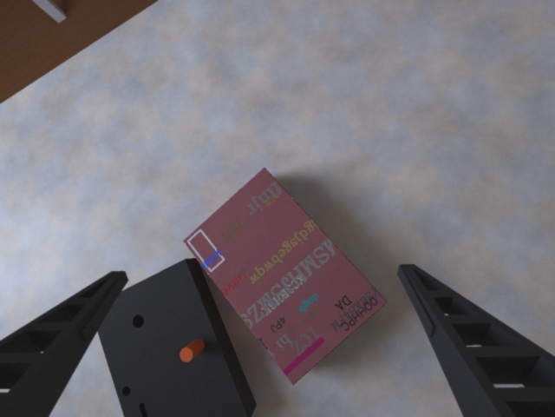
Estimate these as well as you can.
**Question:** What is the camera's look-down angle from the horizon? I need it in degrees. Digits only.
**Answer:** 78

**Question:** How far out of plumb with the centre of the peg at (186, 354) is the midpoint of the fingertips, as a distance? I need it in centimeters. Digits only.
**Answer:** 12.6

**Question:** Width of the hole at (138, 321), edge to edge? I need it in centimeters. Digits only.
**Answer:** 1.2

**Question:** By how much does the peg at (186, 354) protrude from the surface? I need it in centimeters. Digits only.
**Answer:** 2.5

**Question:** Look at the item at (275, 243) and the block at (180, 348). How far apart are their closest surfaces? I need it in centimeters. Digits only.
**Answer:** 1.1

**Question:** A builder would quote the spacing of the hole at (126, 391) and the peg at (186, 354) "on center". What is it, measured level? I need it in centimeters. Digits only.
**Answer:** 8.4

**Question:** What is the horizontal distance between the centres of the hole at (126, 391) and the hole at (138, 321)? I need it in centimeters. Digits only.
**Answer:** 6.4

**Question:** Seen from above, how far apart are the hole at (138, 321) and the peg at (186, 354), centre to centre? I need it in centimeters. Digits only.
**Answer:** 6.7

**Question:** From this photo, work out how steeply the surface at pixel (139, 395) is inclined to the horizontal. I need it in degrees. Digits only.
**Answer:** 0

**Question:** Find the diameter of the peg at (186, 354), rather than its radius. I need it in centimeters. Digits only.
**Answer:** 1.2

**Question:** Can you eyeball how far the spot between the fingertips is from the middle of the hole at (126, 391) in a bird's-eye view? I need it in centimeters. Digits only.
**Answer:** 21.0

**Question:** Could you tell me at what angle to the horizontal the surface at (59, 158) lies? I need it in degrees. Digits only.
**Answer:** 0

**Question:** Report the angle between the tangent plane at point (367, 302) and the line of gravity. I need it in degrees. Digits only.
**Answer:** 90

